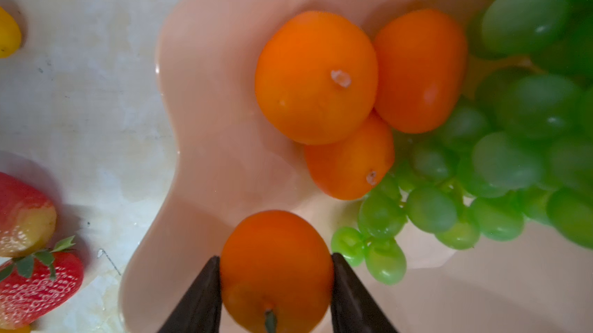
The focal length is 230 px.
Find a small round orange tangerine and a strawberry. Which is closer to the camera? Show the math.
Small round orange tangerine: at (316, 78), depth ≈ 7.8 cm
Strawberry: at (12, 212), depth ≈ 14.1 cm
Depths: 7.8 < 14.1
Answer: small round orange tangerine
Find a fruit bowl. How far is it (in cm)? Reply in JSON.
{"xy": [515, 296], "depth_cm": 12.7}
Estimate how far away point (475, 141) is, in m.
0.09
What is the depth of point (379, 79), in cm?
8.8
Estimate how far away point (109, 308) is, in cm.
17.2
